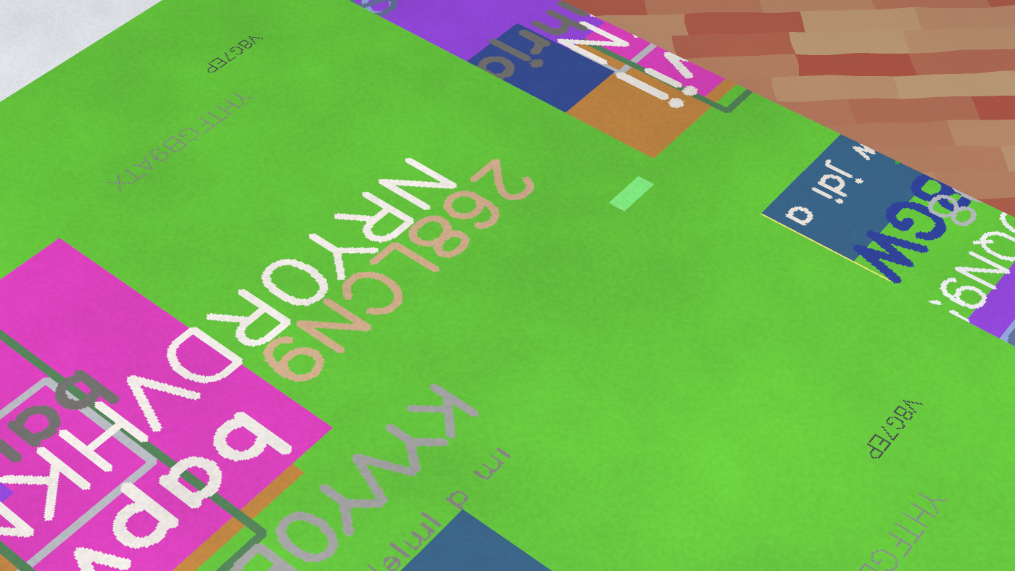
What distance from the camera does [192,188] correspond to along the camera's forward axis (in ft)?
0.95

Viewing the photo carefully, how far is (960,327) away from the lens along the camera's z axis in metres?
0.26

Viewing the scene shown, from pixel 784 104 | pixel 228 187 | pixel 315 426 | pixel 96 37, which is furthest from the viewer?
pixel 96 37

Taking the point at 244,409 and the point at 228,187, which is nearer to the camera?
the point at 244,409

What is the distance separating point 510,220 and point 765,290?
1.92 inches

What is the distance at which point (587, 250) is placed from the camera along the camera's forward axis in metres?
0.28

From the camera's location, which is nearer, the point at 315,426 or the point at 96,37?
the point at 315,426

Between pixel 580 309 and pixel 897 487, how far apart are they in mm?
62

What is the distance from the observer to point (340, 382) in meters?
0.26

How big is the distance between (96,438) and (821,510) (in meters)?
0.12

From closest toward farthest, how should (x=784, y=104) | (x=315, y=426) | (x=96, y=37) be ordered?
(x=315, y=426)
(x=784, y=104)
(x=96, y=37)

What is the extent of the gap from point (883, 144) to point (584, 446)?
0.13 metres

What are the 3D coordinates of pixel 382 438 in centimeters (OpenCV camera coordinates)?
(-2.0, 2.5, 25.0)

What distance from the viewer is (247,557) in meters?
0.23

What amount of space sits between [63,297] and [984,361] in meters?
0.16

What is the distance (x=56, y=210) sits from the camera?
0.941ft

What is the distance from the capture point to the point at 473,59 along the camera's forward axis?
31.6 cm

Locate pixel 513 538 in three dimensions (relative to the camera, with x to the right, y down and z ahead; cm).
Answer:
(0.1, 3.9, 23.6)

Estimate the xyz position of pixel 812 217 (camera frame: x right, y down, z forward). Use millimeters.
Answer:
(57, -13, 283)

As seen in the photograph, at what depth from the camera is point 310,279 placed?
27.4cm

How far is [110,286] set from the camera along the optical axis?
0.27m
